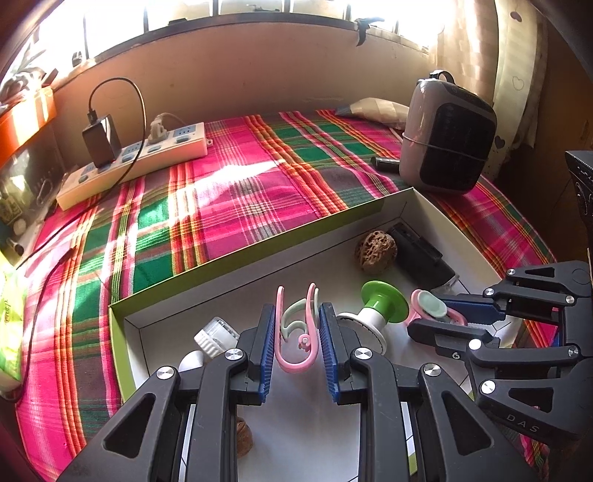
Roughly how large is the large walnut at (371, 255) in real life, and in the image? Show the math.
Real size ≈ 2.9 cm
Endpoints: (359, 265), (393, 238)
Size in pixels = √((393 − 359)² + (265 − 238)²) = 43 px
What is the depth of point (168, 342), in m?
0.119
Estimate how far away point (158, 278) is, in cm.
14.7
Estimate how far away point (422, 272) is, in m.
0.144
